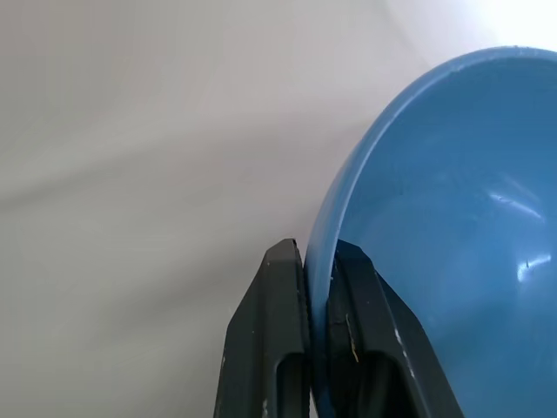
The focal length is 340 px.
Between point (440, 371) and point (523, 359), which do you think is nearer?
point (440, 371)

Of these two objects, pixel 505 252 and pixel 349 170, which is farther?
pixel 505 252

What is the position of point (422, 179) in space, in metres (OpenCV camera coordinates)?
(0.053, -0.012, 0.123)

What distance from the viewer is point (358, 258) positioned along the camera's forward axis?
0.073 m

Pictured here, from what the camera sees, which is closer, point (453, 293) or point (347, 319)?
point (347, 319)

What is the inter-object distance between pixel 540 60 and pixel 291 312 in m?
0.083

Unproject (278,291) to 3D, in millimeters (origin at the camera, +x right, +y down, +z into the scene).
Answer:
(1, 15, 66)

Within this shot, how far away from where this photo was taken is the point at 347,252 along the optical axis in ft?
0.245

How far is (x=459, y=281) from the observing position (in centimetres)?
13.2

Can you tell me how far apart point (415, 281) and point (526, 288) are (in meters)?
0.055

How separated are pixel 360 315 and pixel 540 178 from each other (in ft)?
0.400

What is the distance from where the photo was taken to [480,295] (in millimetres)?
135

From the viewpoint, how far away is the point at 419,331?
64 mm

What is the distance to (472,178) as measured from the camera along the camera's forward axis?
0.424 feet

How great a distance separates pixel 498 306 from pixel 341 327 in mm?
108

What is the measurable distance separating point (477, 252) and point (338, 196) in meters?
0.096

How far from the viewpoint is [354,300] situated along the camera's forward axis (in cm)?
6.4

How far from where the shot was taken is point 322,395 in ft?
0.209

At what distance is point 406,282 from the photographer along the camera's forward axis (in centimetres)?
12.4

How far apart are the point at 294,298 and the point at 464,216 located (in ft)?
0.319

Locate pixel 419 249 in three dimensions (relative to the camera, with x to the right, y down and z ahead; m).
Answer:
(0.053, 0.014, 0.125)
